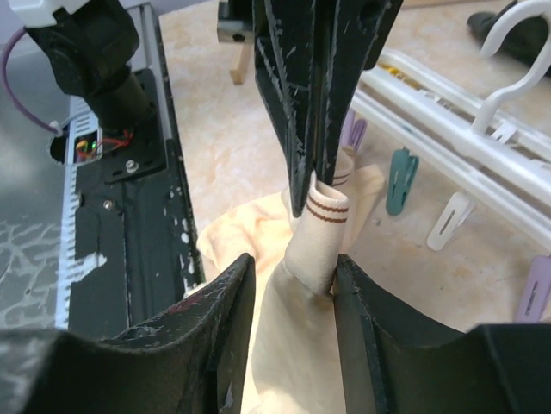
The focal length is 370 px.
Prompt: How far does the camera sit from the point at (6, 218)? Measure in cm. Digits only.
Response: 42.4

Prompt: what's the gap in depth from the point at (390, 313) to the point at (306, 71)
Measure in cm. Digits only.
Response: 4.8

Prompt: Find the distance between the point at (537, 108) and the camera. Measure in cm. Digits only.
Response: 37.4

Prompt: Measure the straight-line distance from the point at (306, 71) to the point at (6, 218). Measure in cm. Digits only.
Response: 42.4

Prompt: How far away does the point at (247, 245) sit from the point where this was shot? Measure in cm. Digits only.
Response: 33.9

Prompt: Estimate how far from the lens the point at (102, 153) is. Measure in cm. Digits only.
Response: 45.1

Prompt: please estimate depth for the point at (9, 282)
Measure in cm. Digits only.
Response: 37.4

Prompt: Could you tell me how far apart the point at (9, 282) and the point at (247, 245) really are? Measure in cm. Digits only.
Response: 23.5

